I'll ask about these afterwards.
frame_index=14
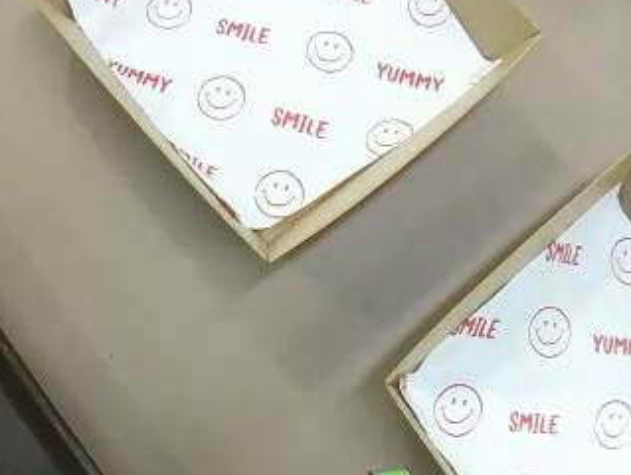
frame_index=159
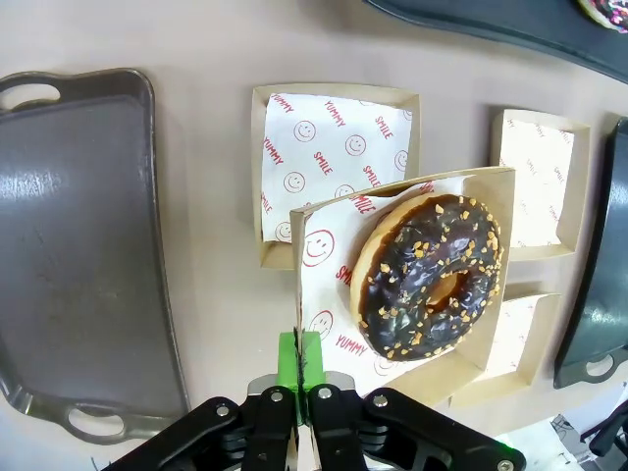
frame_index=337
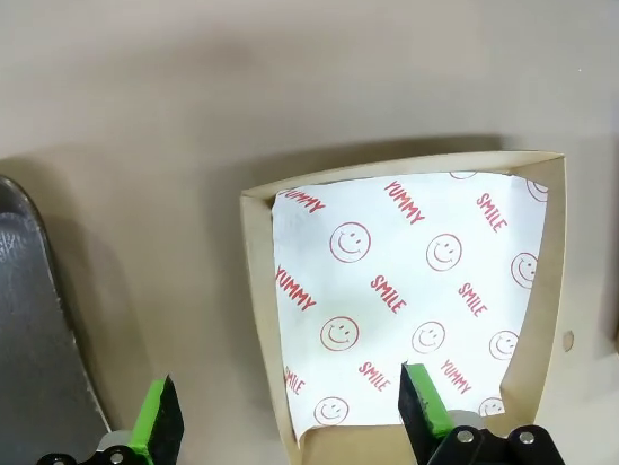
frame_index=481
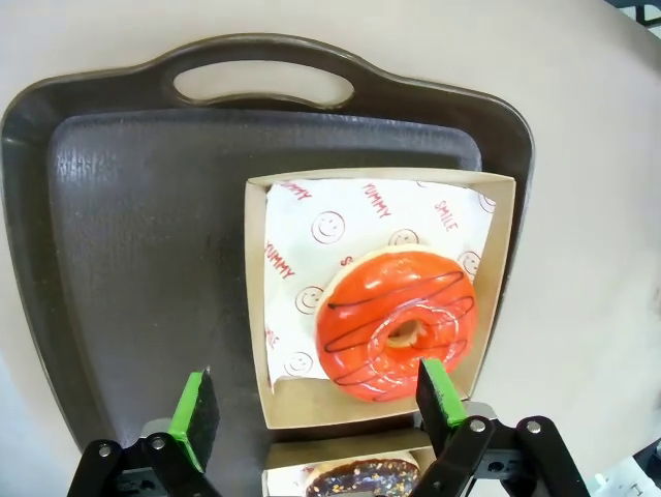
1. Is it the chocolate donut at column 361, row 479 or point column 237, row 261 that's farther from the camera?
The chocolate donut at column 361, row 479
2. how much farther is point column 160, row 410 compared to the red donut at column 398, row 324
About 5 cm
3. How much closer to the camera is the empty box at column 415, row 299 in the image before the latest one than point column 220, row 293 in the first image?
6 cm
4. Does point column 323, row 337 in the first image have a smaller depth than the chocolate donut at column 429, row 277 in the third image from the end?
No
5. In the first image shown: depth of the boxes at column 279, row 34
About 27 cm
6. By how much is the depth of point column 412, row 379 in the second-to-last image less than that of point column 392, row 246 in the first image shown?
14 cm
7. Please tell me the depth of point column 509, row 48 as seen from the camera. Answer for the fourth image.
About 18 cm
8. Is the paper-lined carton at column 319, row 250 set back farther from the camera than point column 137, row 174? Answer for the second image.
No
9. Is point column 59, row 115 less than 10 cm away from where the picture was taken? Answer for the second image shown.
No
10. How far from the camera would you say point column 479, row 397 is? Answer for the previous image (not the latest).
About 21 cm
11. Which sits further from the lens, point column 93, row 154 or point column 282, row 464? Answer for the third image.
Point column 282, row 464
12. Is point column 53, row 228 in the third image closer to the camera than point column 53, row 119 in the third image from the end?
Yes
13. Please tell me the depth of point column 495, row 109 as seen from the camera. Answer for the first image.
About 27 cm
